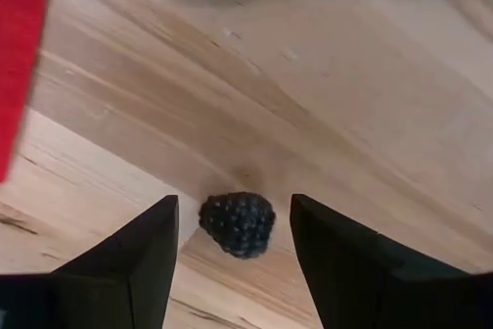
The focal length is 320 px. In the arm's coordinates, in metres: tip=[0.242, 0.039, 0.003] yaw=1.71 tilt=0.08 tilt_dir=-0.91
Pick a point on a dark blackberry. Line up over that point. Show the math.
Dark blackberry: pixel (238, 225)
Spot straight below the gripper: (239, 197)
Offset right in the picture ≈ 0.000 m
Offset up in the picture ≈ -0.009 m
Picture right, in the arm's axes = (cos(yaw), sin(yaw)) = (cos(1.71), sin(1.71)) = (-0.139, 0.990)
Picture up, in the arm's axes = (-sin(yaw), cos(yaw)) = (-0.990, -0.139)
Move = offset right * picture right + offset up * picture up = 0.000 * (-0.139, 0.990) + (-0.009) * (-0.990, -0.139) = (0.009, 0.001) m
Goal = tip + move = (0.242, 0.039) + (0.009, 0.001) = (0.251, 0.040) m
Length of the move = sqrt(0.009^2 + 0.001^2) = 0.009 m
Already lined up (within 0.02 m)? 0.009 < 0.02, so yes
